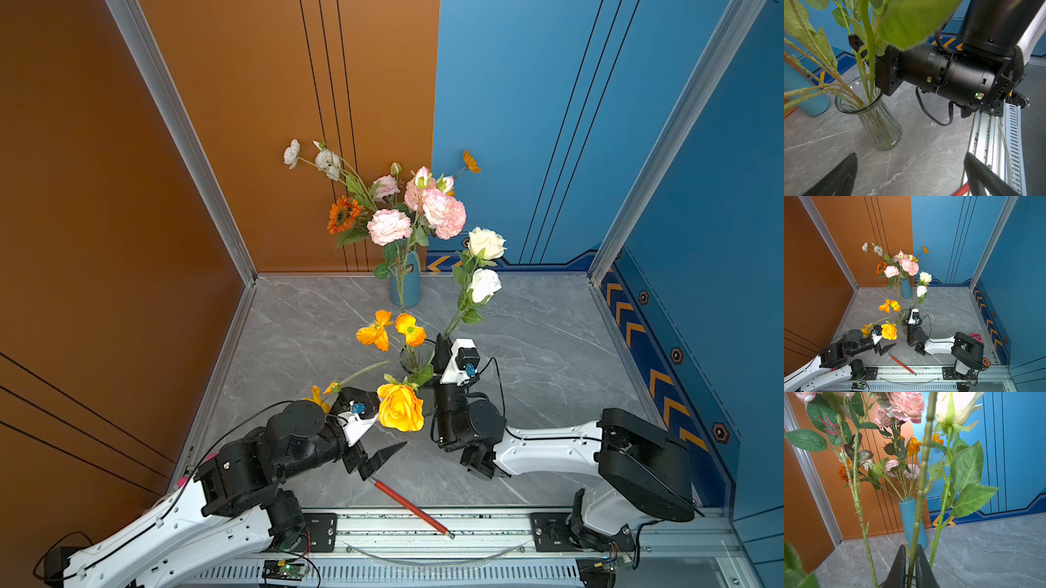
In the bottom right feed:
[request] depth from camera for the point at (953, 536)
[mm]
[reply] The camera is 530 mm from the point at (953, 536).
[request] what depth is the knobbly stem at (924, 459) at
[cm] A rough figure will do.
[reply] About 7 cm from the camera.
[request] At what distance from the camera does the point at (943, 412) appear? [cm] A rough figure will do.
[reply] It's roughly 16 cm from the lens.
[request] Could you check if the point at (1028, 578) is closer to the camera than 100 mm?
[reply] No.
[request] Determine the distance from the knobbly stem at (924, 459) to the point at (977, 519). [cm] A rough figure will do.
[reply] Approximately 67 cm.
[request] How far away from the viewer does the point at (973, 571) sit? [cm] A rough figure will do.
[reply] Roughly 37 cm from the viewpoint.
